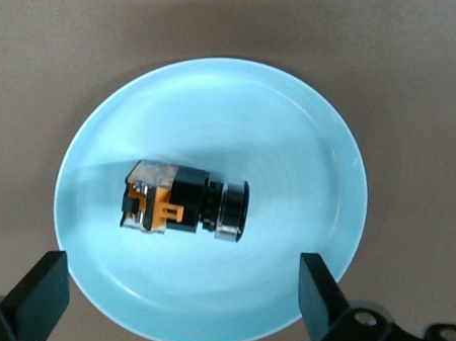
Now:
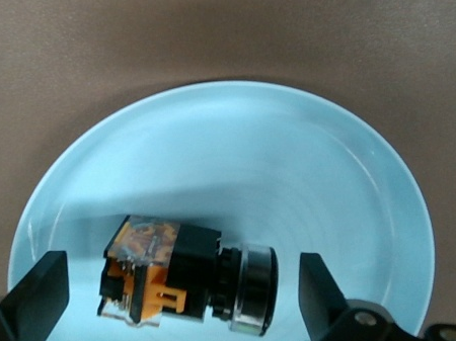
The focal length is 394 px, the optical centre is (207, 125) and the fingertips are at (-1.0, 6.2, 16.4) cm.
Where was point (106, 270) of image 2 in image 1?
[126, 193]
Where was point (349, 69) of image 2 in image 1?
[304, 50]
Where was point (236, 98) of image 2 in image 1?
[220, 71]
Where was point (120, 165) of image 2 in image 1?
[133, 123]
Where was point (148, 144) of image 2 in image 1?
[154, 106]
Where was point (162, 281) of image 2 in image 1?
[166, 200]
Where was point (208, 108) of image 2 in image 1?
[199, 79]
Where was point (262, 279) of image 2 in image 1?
[237, 201]
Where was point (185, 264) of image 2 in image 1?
[183, 188]
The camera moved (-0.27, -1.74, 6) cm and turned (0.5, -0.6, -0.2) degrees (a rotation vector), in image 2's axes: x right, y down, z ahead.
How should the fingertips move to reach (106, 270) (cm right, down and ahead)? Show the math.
Same point in image 1: (126, 193)
Lens distortion: small
Without the rotation = (126, 193) rotated by (-0.5, 0.6, 0.2) degrees = (130, 196)
Shift in y = 196 - 270 = -74 px
Pixels from centre = 196 - 125 = 71 px
Depth = (focal length * move down - pixels from centre * move ahead) / shift = (394 * (-1.74) - 71 * 6) / (-74) = (-685.56 - 426) / (-74) = -1111.56 / (-74) = 15.0 cm
Right of the camera = (x - centre x) * depth / focal length = (106 - 207) * 15.0 / 394 = -3.8 cm
Down from the camera = (y - centre y) * depth / focal length = (270 - 125) * 15.0 / 394 = 5.5 cm
From the fingertips = (right, down, depth) - fingertips = (-3.8, 5.5, 15.0) - (-1.0, 6.2, 16.4) = (-2.8, -0.7, -1.4) cm
Would the fingertips close on that exact spot? maybe
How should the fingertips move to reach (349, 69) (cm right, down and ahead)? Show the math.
Same point in image 1: (304, 50)
Lens distortion: small
Without the rotation = (304, 50) rotated by (-0.5, 0.6, 0.2) degrees = (308, 54)
Shift in x = 308 - 349 = -41 px
Pixels from centre = 308 - 207 = 101 px
Depth = (focal length * move right - pixels from centre * move ahead) / shift = (394 * (-0.27) - 101 * 6) / (-41) = (-106.38 - 606) / (-41) = -712.38 / (-41) = 17.4 cm
Right of the camera = (x - centre x) * depth / focal length = (349 - 207) * 17.4 / 394 = 6.3 cm
Down from the camera = (y - centre y) * depth / focal length = (69 - 125) * 17.4 / 394 = -2.5 cm
From the fingertips = (right, down, depth) - fingertips = (6.3, -2.5, 17.4) - (-1.0, 6.2, 16.4) = (7.3, -8.7, 1.0) cm
Would the fingertips close on that exact spot? no
